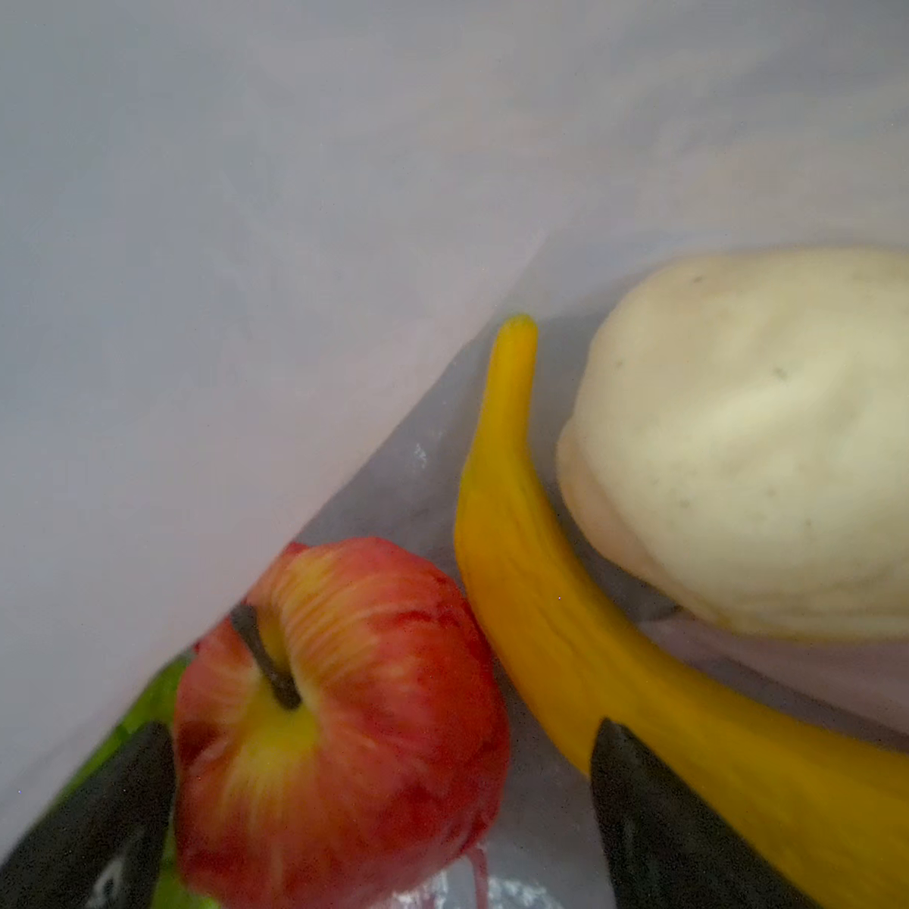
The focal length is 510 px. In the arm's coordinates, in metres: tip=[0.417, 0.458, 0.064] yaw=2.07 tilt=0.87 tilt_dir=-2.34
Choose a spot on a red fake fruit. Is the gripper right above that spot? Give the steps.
Red fake fruit: pixel (334, 724)
Spot straight below the gripper: (379, 744)
Gap right in the image ≈ -0.003 m
Gap up in the image ≈ 0.005 m
Image right, in the arm's axes = (cos(yaw), sin(yaw)) = (cos(2.07), sin(2.07)) = (-0.479, 0.878)
Image up, in the arm's axes = (-sin(yaw), cos(yaw)) = (-0.878, -0.479)
Move = gap right × image right + gap up × image up = -0.003 × (-0.479, 0.878) + 0.005 × (-0.878, -0.479) = (-0.003, -0.005) m
New position = tip + move = (0.417, 0.458) + (-0.003, -0.005) = (0.414, 0.453) m
Distance to move = √((-0.003)² + (-0.005)²) = 0.006 m
Lined up (within 0.02 m)? 0.006 < 0.02, so yes
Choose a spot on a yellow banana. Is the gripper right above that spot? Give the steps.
Yellow banana: pixel (570, 622)
Spot straight below the gripper: (379, 744)
Gap right in the image ≈ 0.037 m
Gap up in the image ≈ 0.021 m
Image right, in the arm's axes = (cos(yaw), sin(yaw)) = (cos(2.07), sin(2.07)) = (-0.479, 0.878)
Image up, in the arm's axes = (-sin(yaw), cos(yaw)) = (-0.878, -0.479)
Move = gap right × image right + gap up × image up = 0.037 × (-0.479, 0.878) + 0.021 × (-0.878, -0.479) = (-0.036, 0.022) m
New position = tip + move = (0.417, 0.458) + (-0.036, 0.022) = (0.381, 0.480) m
Distance to move = √((-0.036)² + 0.022²) = 0.042 m
Lined up (within 0.02 m)? 0.042 ≥ 0.02, so no
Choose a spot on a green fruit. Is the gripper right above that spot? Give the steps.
Green fruit: pixel (150, 701)
Spot straight below the gripper: (379, 744)
Gap right in the image ≈ -0.095 m
Gap up in the image ≈ 0.002 m
Image right, in the arm's axes = (cos(yaw), sin(yaw)) = (cos(2.07), sin(2.07)) = (-0.479, 0.878)
Image up, in the arm's axes = (-sin(yaw), cos(yaw)) = (-0.878, -0.479)
Move = gap right × image right + gap up × image up = -0.095 × (-0.479, 0.878) + 0.002 × (-0.878, -0.479) = (0.044, -0.084) m
New position = tip + move = (0.417, 0.458) + (0.044, -0.084) = (0.461, 0.374) m
Distance to move = √(0.044² + (-0.084)²) = 0.095 m
Lined up (within 0.02 m)? 0.095 ≥ 0.02, so no
